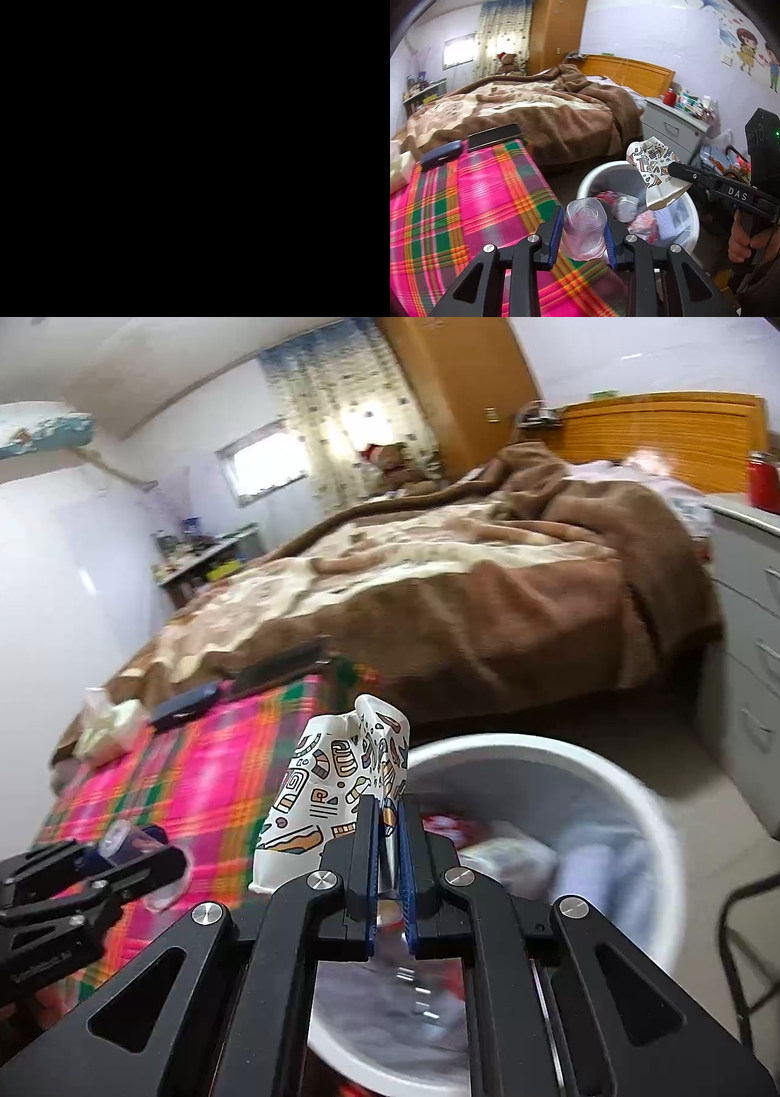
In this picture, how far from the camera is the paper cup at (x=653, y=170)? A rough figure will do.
18 centimeters
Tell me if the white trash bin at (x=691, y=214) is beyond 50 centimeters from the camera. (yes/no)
no
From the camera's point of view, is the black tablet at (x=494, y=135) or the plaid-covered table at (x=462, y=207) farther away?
the black tablet
